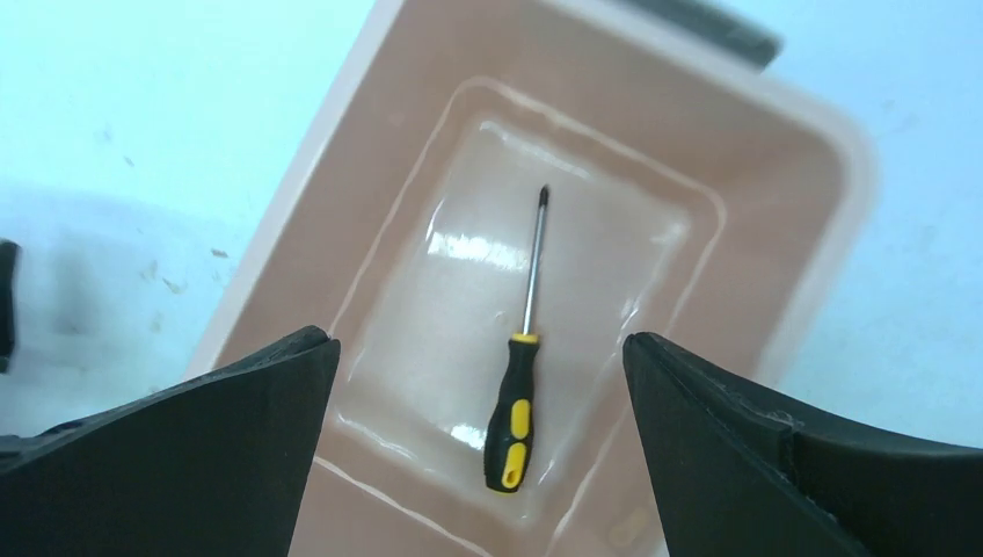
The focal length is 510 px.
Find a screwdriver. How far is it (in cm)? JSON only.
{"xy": [510, 424], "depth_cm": 31.3}
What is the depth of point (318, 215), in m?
0.229
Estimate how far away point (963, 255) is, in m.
0.325
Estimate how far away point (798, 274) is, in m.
0.201
